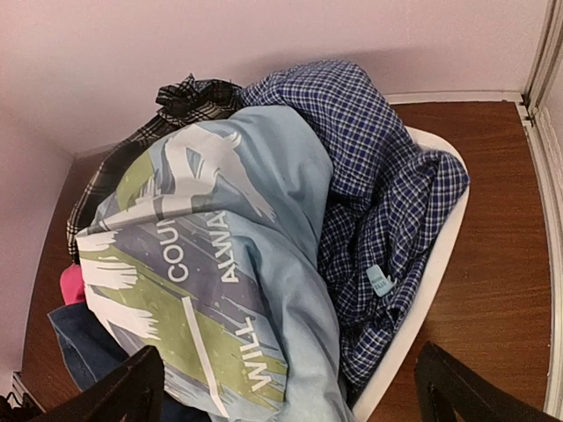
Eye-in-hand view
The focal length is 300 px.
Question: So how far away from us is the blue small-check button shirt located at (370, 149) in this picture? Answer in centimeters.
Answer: 18.0 cm.

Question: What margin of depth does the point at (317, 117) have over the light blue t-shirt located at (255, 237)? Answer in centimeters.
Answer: 3.5 cm.

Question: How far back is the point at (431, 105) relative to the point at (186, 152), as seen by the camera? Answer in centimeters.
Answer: 18.4 cm.

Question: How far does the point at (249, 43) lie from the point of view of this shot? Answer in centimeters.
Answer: 39.3 cm.

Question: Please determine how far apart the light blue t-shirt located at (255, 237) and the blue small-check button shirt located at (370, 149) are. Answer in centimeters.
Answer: 8.9 cm.

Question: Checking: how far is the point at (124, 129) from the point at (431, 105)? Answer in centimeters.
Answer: 67.0 cm.

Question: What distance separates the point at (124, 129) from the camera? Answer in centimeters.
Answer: 64.8 cm.

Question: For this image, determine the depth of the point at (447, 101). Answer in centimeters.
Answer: 38.2 cm.

